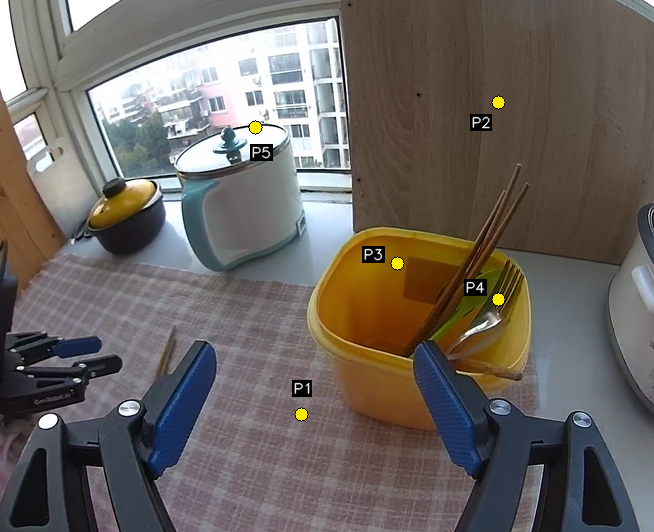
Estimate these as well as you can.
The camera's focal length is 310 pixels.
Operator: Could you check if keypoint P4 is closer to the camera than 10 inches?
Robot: Yes.
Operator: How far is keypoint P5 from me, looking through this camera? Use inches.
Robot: The camera is 17.6 inches from keypoint P5.
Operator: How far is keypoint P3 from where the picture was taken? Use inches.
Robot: About 10.0 inches from the camera.
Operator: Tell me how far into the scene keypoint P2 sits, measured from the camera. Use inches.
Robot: I'd estimate 11.8 inches.
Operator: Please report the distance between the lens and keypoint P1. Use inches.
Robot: Keypoint P1 sits about 10.7 inches away.
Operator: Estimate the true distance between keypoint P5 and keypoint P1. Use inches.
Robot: That's roughly 16.2 inches.
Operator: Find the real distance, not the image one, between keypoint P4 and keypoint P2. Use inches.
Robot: Around 10.0 inches.
